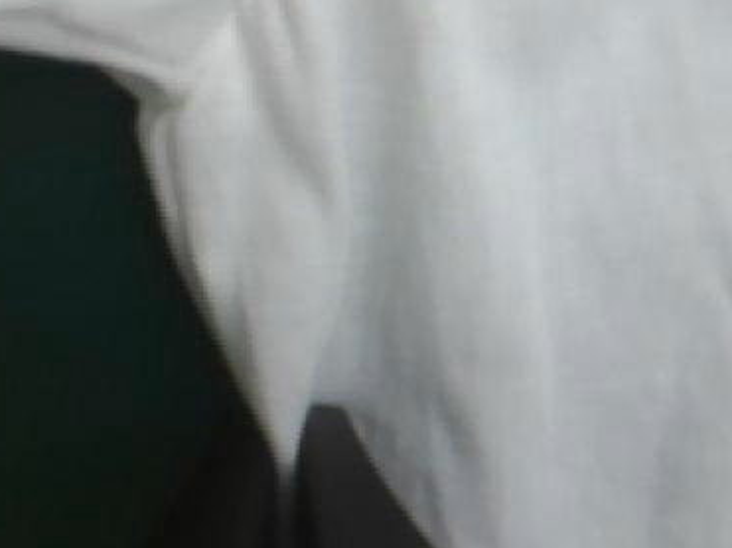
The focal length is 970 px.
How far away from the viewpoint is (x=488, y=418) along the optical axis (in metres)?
0.12

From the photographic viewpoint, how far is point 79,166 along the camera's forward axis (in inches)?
3.93

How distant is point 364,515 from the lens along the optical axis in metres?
0.09

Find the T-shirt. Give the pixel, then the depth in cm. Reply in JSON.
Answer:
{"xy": [606, 190], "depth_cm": 11.1}

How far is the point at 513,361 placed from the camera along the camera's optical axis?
0.376 feet

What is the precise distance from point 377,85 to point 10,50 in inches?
1.46

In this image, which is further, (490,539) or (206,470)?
(490,539)

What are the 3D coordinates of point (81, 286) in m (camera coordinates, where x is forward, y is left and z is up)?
(0.105, 0.031, -0.001)

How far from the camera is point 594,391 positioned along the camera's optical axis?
0.12m

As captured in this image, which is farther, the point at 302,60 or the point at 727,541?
the point at 727,541

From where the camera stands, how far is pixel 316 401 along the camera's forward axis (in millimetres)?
115

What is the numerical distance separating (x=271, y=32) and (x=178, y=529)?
1.94 inches

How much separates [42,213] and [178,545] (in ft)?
0.13

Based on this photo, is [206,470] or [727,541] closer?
[206,470]

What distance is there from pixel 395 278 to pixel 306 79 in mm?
25

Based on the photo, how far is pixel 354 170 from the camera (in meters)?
0.10

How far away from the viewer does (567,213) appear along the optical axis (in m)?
0.11

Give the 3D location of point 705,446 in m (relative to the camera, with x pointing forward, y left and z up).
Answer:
(0.126, -0.041, -0.021)
